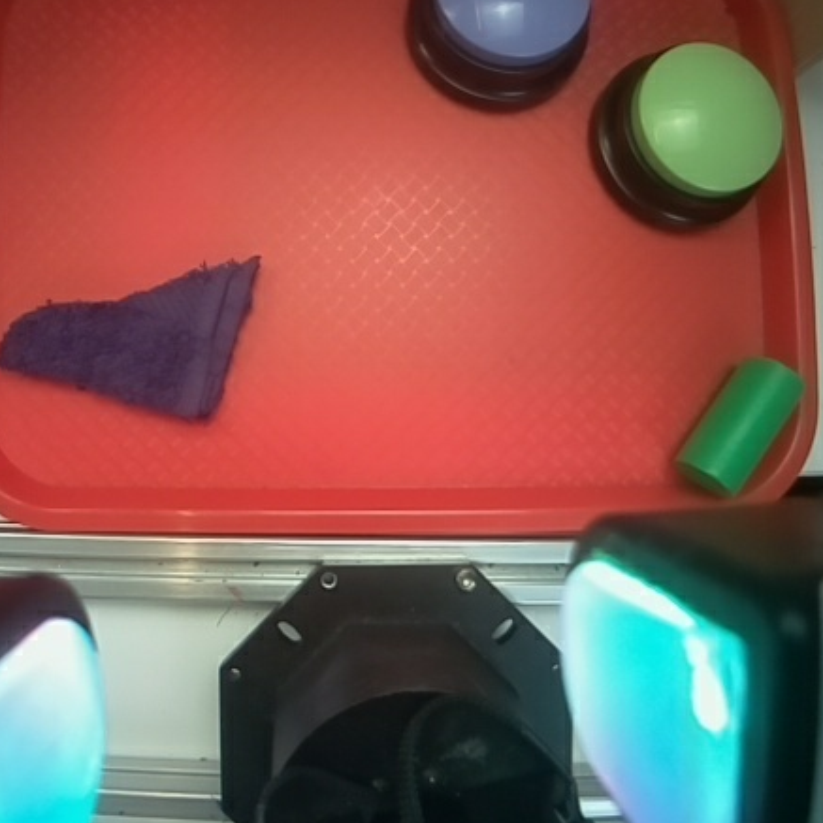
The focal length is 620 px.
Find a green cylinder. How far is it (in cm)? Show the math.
Location: (741, 424)
Edges: (700, 485), (784, 364)
Apparent size = sqrt((784 - 700)^2 + (485 - 364)^2) = 147 px
True size ≈ 6.8 cm
Depth = focal length * true size / apparent size = 620 * 6.8 / 147 = 28.7 cm
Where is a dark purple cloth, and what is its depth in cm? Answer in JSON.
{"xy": [144, 339], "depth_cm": 28.1}
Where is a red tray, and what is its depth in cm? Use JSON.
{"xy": [371, 498], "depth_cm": 28.7}
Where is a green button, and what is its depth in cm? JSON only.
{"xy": [703, 119], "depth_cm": 27.3}
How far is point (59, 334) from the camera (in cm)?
27.8
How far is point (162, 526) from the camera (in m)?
0.280
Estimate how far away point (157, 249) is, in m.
0.293
